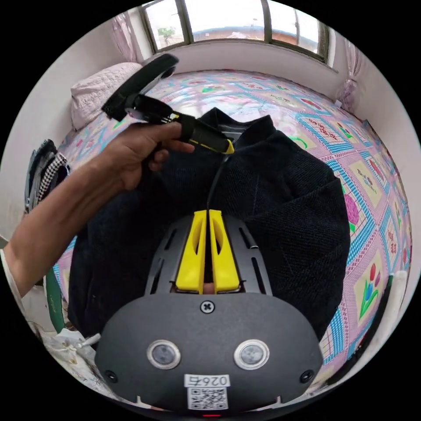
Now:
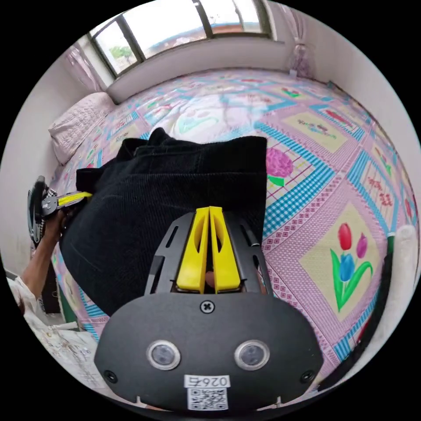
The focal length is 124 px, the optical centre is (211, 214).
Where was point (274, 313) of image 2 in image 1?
on the gripper
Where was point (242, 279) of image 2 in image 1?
on the gripper
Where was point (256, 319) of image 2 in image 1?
on the gripper
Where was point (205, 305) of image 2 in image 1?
on the gripper
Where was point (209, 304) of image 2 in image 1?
on the gripper
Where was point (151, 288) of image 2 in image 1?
on the gripper
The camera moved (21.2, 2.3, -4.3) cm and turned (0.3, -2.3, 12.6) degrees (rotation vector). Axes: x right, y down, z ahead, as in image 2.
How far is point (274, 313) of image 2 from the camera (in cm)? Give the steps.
In image 1: it moves with the camera, so can't triangulate
Estimated depth ≈ 4.4 cm
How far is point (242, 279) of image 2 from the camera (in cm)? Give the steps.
In image 1: it moves with the camera, so can't triangulate
Estimated depth ≈ 6.9 cm
